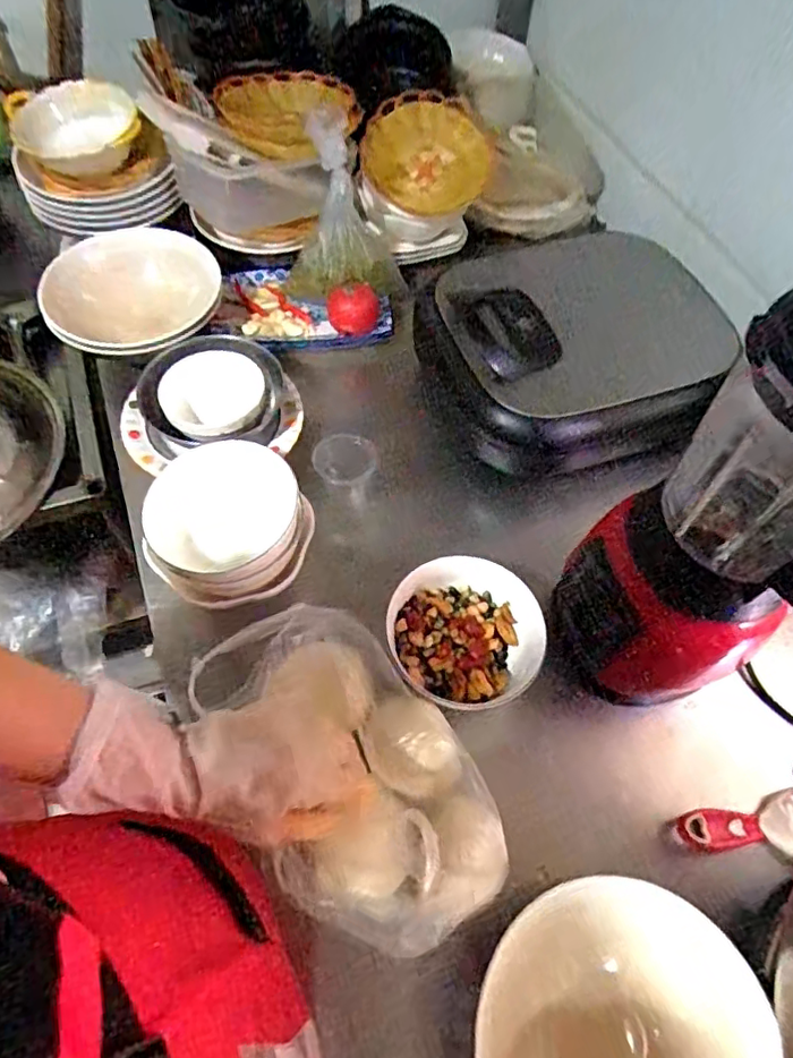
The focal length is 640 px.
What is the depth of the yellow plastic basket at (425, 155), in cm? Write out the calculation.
Opposite edges: (358, 157), (493, 158)
Physical span ~ 19.2 cm
Apparent span = sqrt((493 - 358)**2 + (158 - 157)**2) = 135 px
Distance from the camera = focal length * physical span / apparent span = 640 * 19.2 / 135 = 91.0 cm
